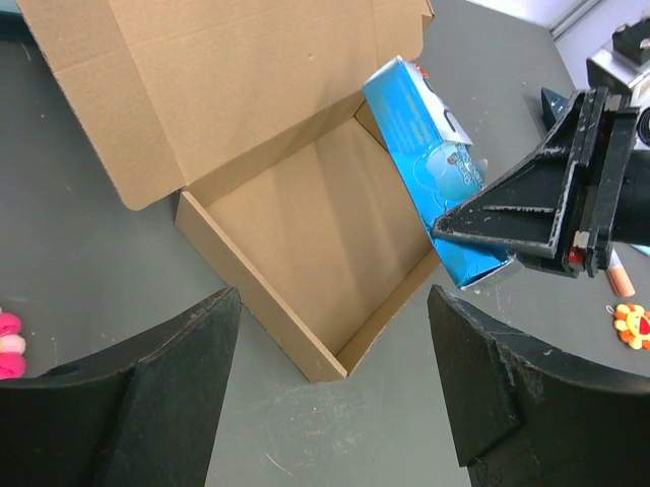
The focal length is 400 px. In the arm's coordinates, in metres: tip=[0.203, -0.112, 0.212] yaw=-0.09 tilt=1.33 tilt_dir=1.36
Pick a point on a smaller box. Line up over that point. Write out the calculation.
Smaller box: at (428, 142)
Spot straight below the gripper: (224, 364)
Error right in the image ≈ 0.105 m
Error up in the image ≈ 0.150 m
Image right, in the arm's axes = (cos(yaw), sin(yaw)) = (cos(-0.09), sin(-0.09)) = (0.996, -0.090)
Image up, in the arm's axes = (-sin(yaw), cos(yaw)) = (0.090, 0.996)
Move = error right × image right + error up × image up = 0.105 × (0.996, -0.090) + 0.150 × (0.090, 0.996) = (0.118, 0.140) m
New position = tip + move = (0.203, -0.112) + (0.118, 0.140) = (0.321, 0.028) m
Length of the move = √(0.118² + 0.140²) = 0.183 m
Lined up before moving (within 0.02 m)? 0.183 ≥ 0.02, so no
